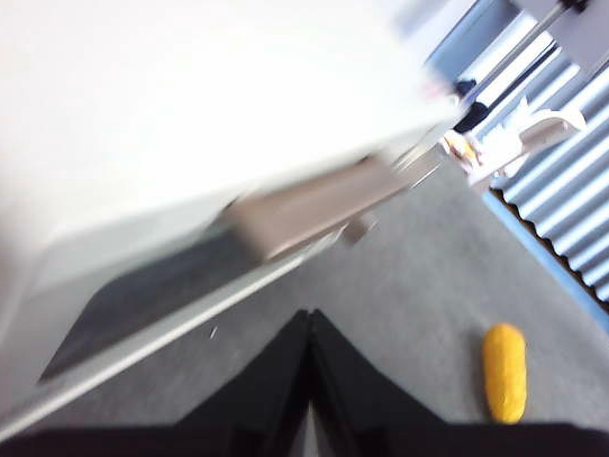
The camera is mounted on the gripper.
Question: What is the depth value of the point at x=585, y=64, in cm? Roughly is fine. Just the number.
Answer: 111

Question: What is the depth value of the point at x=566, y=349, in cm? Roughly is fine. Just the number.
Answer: 74

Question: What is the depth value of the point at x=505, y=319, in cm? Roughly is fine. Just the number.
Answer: 69

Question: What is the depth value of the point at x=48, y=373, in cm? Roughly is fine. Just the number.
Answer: 23

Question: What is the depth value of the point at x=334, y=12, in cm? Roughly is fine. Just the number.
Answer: 38

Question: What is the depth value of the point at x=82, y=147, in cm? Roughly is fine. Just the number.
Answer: 16

